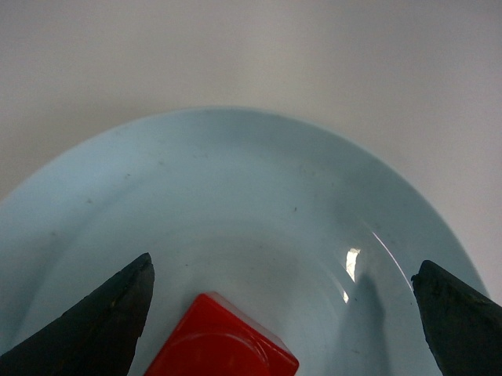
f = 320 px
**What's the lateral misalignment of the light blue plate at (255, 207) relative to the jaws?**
Left by 0.4 inches.

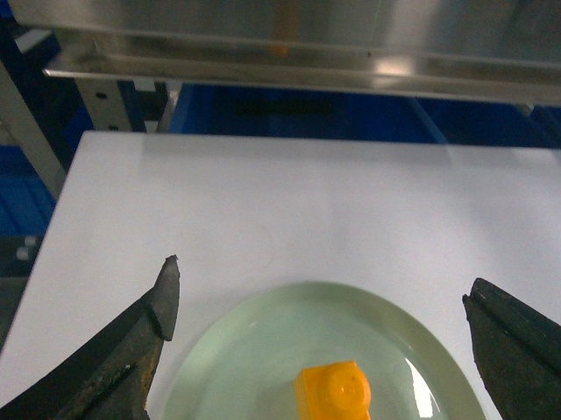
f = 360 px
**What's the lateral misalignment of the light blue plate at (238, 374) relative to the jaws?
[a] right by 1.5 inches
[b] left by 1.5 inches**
b

